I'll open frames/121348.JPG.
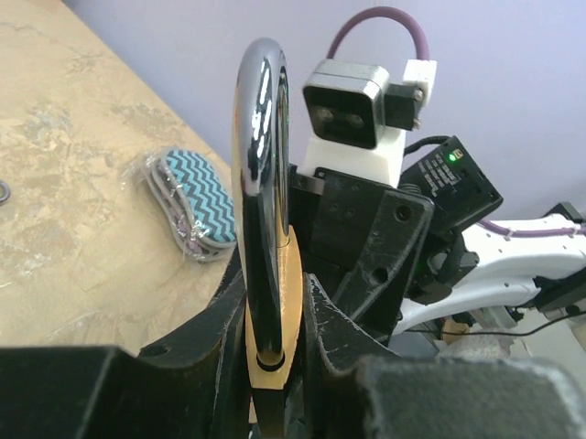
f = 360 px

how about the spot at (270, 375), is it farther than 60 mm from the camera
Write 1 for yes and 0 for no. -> 1
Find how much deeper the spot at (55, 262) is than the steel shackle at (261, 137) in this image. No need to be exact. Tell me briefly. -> Around 254 mm deeper.
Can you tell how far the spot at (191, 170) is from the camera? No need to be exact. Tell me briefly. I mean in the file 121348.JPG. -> 457 mm.
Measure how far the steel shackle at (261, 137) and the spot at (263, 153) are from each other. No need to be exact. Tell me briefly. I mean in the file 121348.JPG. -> Somewhere around 3 mm.
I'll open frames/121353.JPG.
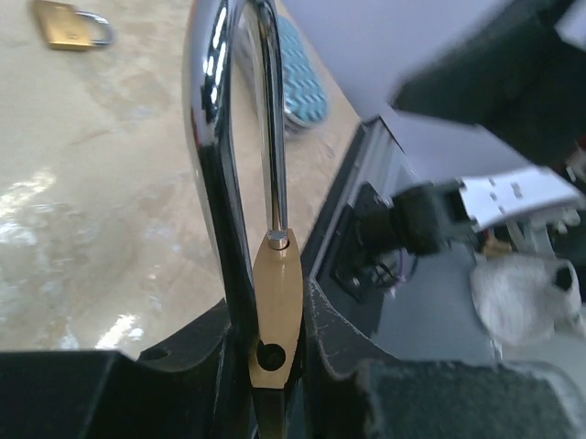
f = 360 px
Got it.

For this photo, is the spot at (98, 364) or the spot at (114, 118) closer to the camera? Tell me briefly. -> Should be the spot at (98, 364).
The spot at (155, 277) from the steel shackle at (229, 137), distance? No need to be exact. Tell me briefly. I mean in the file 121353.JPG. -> That's roughly 260 mm.
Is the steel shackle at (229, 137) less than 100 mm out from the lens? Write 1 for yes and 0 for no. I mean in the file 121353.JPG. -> 1
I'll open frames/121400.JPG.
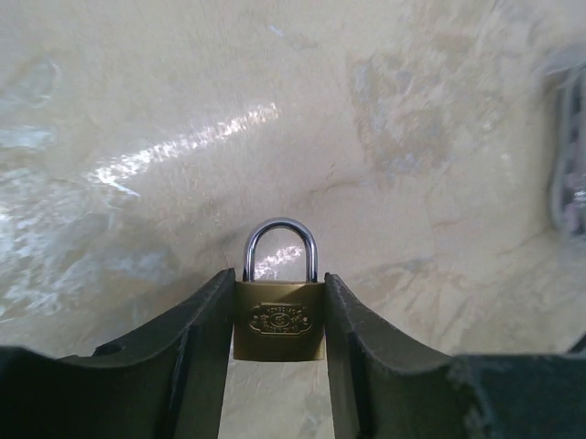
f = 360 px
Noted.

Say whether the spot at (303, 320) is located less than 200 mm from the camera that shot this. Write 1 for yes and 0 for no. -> 1
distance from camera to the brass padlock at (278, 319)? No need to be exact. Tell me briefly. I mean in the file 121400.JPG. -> 128 mm or so.
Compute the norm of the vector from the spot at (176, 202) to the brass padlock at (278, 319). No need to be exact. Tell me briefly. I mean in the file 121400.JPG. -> My estimate is 82 mm.
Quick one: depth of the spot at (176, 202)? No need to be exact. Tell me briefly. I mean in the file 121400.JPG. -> Around 173 mm.
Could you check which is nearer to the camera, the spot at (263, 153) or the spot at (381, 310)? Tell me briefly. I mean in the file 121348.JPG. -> Going with the spot at (263, 153).
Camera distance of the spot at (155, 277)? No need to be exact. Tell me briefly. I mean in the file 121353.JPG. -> I'd estimate 291 mm.
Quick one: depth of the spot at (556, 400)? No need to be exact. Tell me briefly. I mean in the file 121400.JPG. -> It's about 31 mm away.
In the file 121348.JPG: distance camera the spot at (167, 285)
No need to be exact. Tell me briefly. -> About 403 mm.
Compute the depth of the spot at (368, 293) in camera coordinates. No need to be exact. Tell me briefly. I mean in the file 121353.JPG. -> Roughly 493 mm from the viewpoint.
